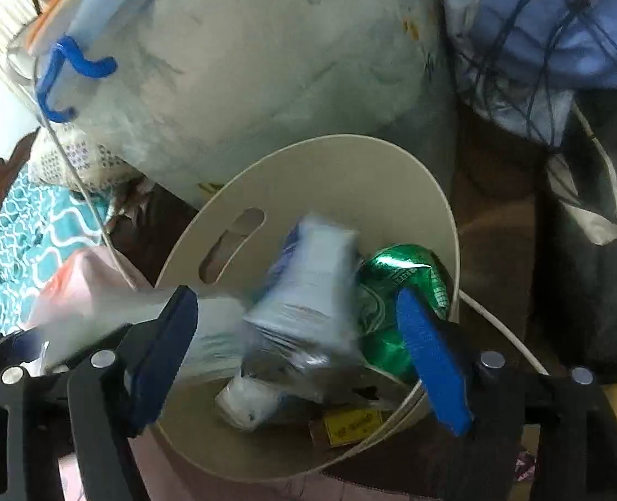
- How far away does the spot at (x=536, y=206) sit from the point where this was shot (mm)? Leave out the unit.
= 313
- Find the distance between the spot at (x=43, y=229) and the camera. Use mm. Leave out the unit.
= 873
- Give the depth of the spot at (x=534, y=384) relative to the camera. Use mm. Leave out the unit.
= 70
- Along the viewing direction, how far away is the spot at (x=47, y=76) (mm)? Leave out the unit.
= 199
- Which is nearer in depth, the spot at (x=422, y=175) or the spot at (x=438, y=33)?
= spot at (x=422, y=175)
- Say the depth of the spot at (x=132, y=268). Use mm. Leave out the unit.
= 454
